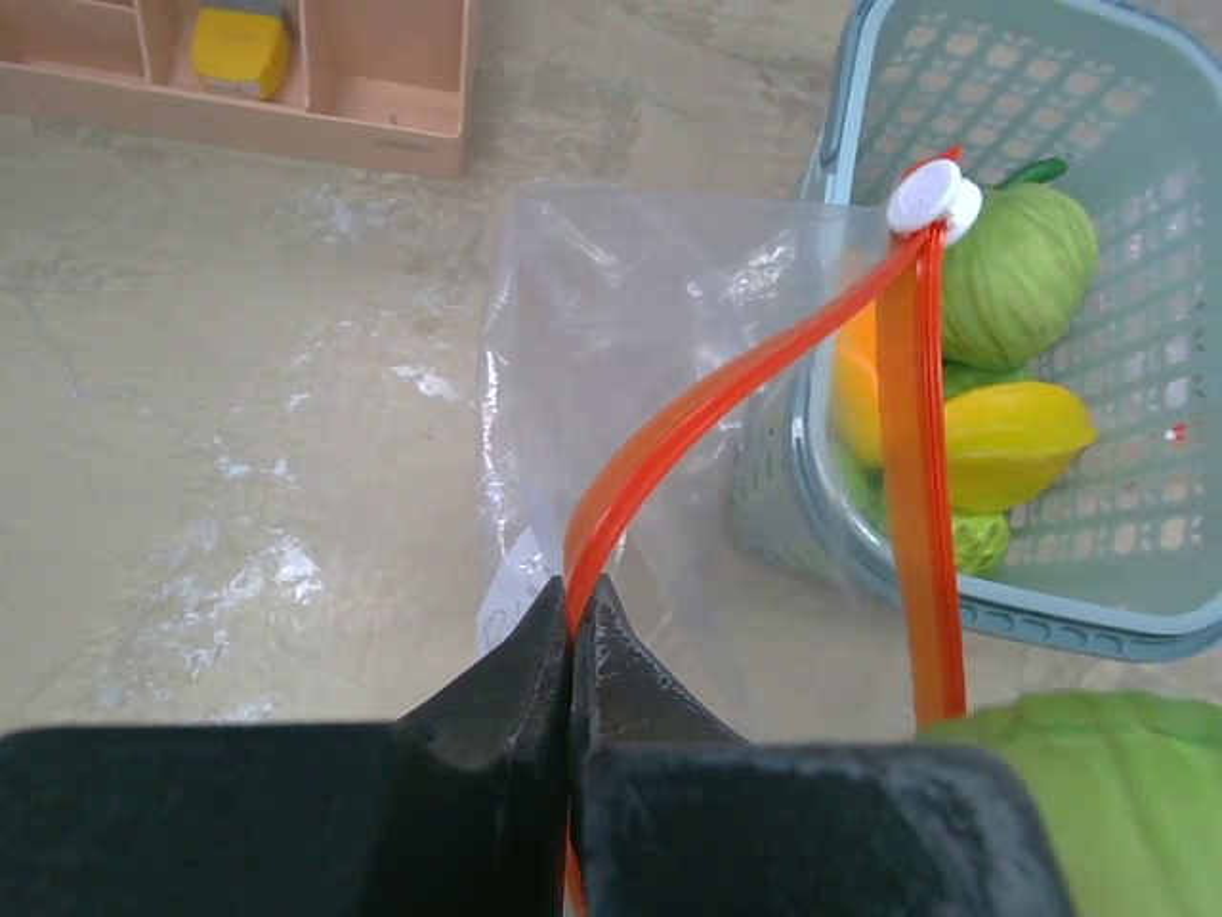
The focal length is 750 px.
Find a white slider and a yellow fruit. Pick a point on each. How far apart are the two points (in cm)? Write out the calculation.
White slider: at (936, 191), depth: about 14.0 cm
Yellow fruit: at (1016, 434), depth: about 34.0 cm
Offset in the image plane: about 12.8 cm
Depth offset = 34.0 - 14.0 = 20.0 cm
Straight-line distance = sqrt(offset in the image plane^2 + depth offset^2) = sqrt(12.8^2 + 20.0^2) = 23.7 cm
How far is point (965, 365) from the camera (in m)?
0.393
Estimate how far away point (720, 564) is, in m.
0.426
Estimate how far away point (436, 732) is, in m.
0.074
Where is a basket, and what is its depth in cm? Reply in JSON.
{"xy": [1110, 574], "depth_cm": 34.4}
